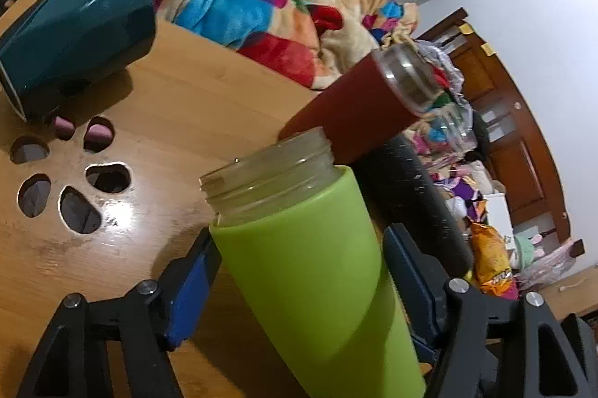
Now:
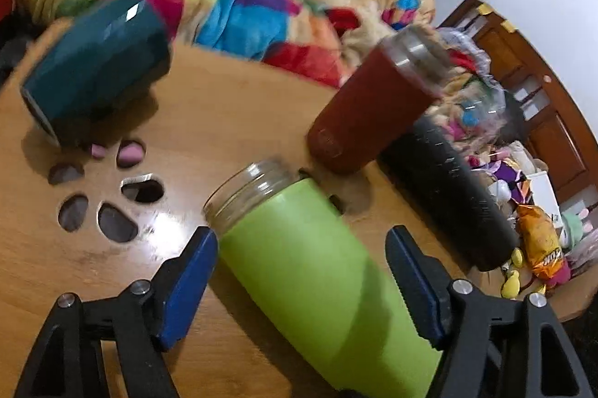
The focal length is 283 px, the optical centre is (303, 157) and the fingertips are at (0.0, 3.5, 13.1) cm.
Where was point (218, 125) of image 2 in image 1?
[192, 114]
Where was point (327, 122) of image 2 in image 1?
[303, 125]
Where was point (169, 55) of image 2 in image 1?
[154, 34]
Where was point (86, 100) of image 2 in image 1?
[61, 71]
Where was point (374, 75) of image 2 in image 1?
[360, 86]
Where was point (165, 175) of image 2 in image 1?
[134, 163]
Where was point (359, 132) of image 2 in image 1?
[336, 140]
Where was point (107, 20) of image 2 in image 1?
out of view
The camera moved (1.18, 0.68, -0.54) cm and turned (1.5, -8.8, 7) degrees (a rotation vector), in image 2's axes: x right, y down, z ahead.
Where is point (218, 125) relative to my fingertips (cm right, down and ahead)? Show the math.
In image 1: (192, 114)
Lens distortion: too large to triangulate
Estimated depth ≈ 20.7 cm
Right of the camera ≈ -6.5 cm
Down from the camera ≈ -2.5 cm
From the fingertips = (right, down, depth) - fingertips = (-6.5, -2.5, 20.7) - (0.0, 3.5, 13.1) = (-6.5, -6.0, 7.6) cm
Would the fingertips close on that exact spot? no
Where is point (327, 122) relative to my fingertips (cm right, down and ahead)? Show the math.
In image 1: (303, 125)
Lens distortion: small
Without the rotation = (303, 125) rotated by (-1.5, 8.8, -7) degrees = (343, 130)
Disparity in x = 343 - 327 = 16 px
Pixels from centre = 343 - 303 = 40 px
Depth = (focal length × move right - pixels from centre × move ahead) / disparity = (283 × 1.18 - 40 × (-0.54)) / 16 = (333.94 - (-21.6)) / 16 = 355.54 / 16 = 22.2 cm
Right of the camera = (x - centre x) × depth / focal length = (327 - 303) × 22.2 / 283 = 1.9 cm
Down from the camera = (y - centre y) × depth / focal length = (122 - 157) × 22.2 / 283 = -2.7 cm
From the fingertips = (right, down, depth) - fingertips = (1.9, -2.7, 22.2) - (0.0, 3.5, 13.1) = (1.9, -6.2, 9.1) cm
Would the fingertips close on that exact spot? no
